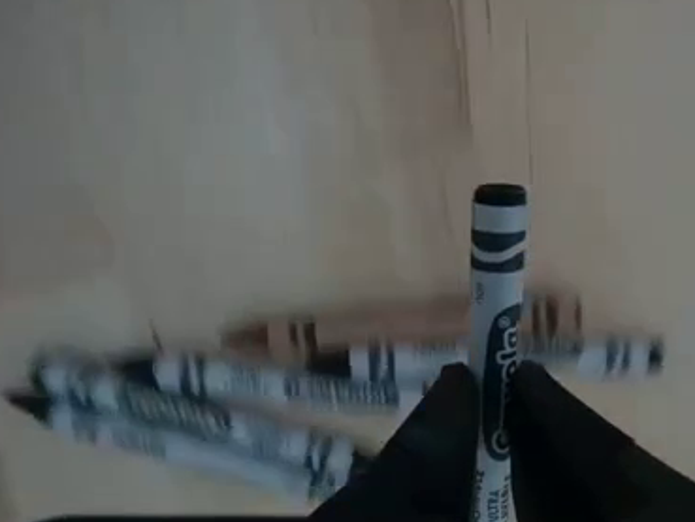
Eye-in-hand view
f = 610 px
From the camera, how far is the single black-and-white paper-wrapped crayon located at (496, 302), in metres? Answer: 0.093
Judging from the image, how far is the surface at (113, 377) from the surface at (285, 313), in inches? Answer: 1.7
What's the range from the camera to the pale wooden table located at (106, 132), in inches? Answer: 6.1
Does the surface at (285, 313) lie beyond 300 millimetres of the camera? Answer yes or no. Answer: no
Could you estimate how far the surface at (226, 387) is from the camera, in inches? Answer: 6.1
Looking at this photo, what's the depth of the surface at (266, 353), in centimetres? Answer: 15.7
